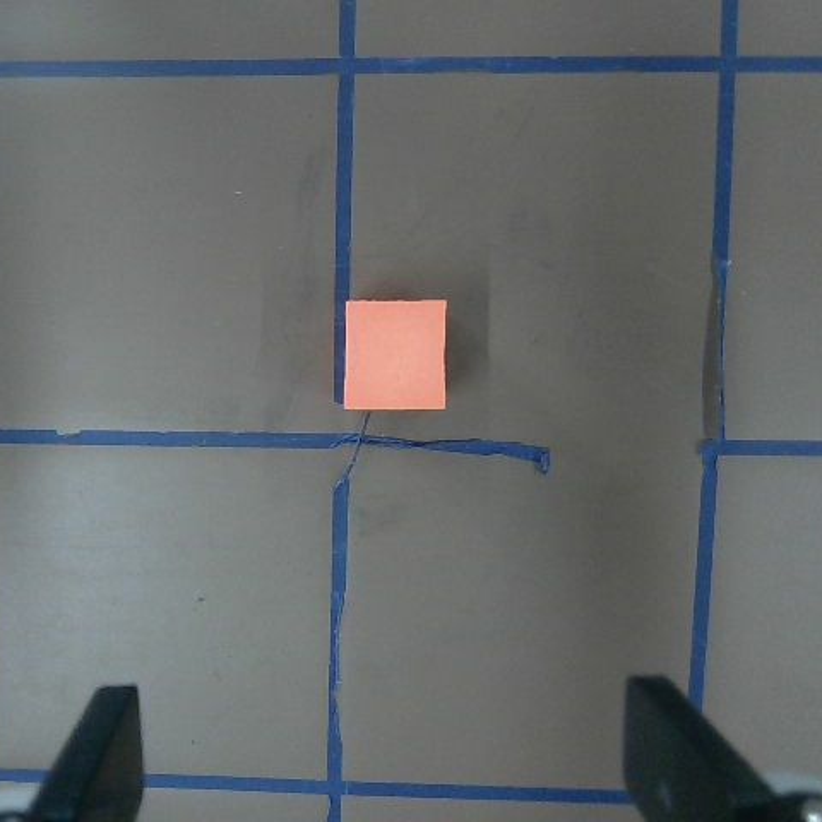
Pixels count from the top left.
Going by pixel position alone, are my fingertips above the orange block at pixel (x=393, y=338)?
No.
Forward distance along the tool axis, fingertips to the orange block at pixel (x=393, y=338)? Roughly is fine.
In the pointing direction, the distance still to close between the jaws and the orange block at pixel (x=393, y=338) is 31 cm.
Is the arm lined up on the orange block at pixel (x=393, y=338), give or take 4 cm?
No
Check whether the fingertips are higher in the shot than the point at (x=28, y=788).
Yes.
